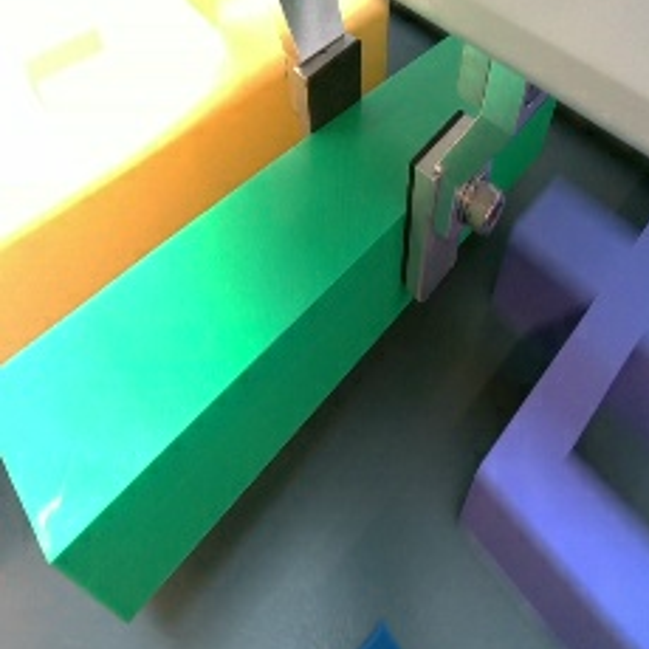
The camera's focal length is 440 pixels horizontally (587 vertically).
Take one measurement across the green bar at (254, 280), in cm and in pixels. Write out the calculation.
Real span: about 19.0 cm
Edge pixels: (35, 529), (458, 51)
Apparent span = sqrt((458 - 35)^2 + (529 - 51)^2) = 638 px
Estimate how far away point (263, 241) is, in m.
0.13
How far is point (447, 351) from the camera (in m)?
0.17
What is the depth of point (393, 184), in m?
0.14
